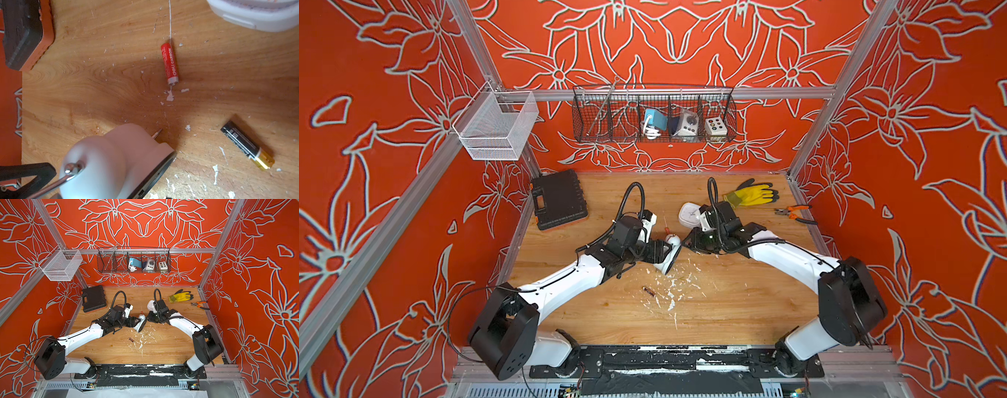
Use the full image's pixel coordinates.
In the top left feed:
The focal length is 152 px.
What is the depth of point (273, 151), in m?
0.139
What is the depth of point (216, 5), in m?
0.131
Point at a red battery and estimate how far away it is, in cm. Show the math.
Pixel: (169, 63)
Edge pixels: (165, 43), (174, 84)
Size in pixels = √((174 - 165)² + (84 - 43)²) = 42 px
Real size ≈ 4.9 cm
Depth = focal length · real size / size in pixels = 152 · 4.9 / 42 = 17.7 cm
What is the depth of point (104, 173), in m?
0.106
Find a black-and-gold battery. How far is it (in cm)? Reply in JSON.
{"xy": [247, 144], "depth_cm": 13.9}
